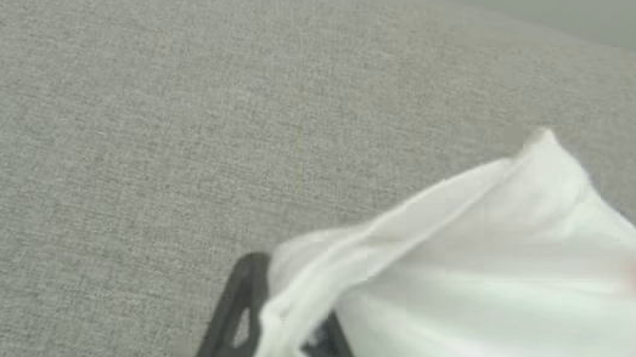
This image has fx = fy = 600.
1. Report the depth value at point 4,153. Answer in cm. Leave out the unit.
20.6
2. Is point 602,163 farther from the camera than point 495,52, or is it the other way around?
point 495,52
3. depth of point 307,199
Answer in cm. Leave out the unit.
22.7
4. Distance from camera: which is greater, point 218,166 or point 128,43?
point 128,43
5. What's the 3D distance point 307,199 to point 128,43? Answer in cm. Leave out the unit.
11.8
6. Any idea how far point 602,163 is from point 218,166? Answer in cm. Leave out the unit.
18.5
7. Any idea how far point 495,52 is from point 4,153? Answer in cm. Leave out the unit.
27.2
